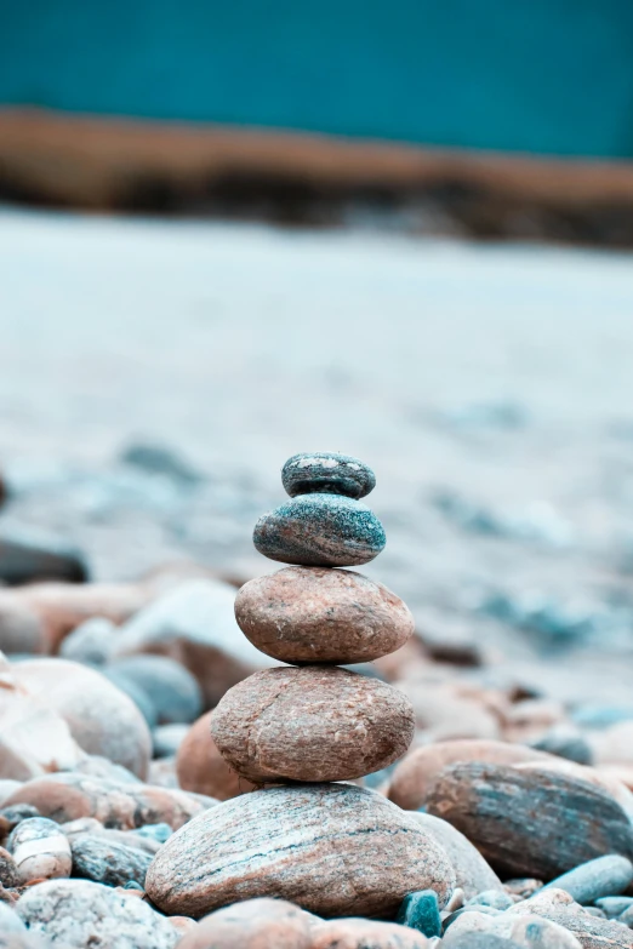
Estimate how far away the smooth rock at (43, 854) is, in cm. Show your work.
Opposite edges: (39, 816), (39, 880)
Actual span ≈ 17.5 cm
Apparent span = 880 - 816 = 64 px
Focal length ≈ 1040 px
Depth = focal length · actual span / apparent span = 1040 · 17.5 / 64 = 284.4 cm
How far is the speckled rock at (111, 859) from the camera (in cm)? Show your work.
Opposite edges: (70, 844), (149, 865)
Actual span ≈ 22.9 cm
Apparent span = √((149 - 70)² + (865 - 844)²) = 82 px
Depth = focal length · actual span / apparent span = 1040 · 22.9 / 82 = 290.4 cm
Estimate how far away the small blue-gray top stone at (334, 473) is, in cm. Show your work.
Opposite edges: (281, 474), (375, 477)
Actual span ≈ 27.9 cm
Apparent span = √((375 - 281)² + (477 - 474)²) = 94 px
Depth = focal length · actual span / apparent span = 1040 · 27.9 / 94 = 308.7 cm
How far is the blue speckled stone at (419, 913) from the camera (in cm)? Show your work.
Opposite edges: (429, 889), (429, 938)
Actual span ≈ 12.5 cm
Apparent span = 938 - 889 = 49 px
Depth = focal length · actual span / apparent span = 1040 · 12.5 / 49 = 265.3 cm
